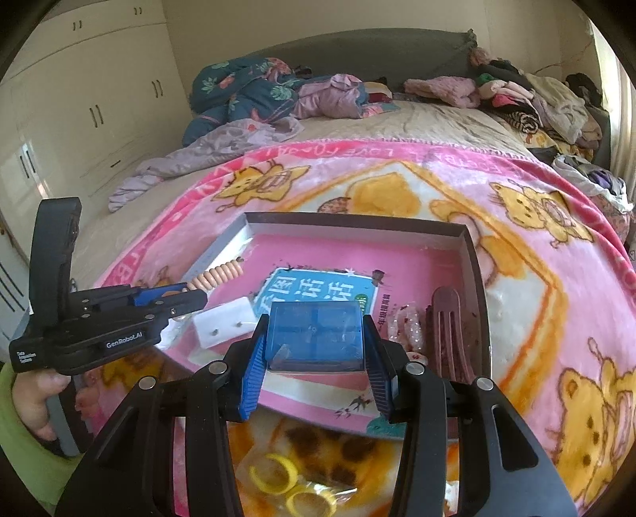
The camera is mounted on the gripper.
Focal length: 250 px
In reality, the small translucent blue case at pixel [310, 336] is 4.0 centimeters wide.
The small translucent blue case at pixel [310, 336] sits 9.8 centimeters from the camera.
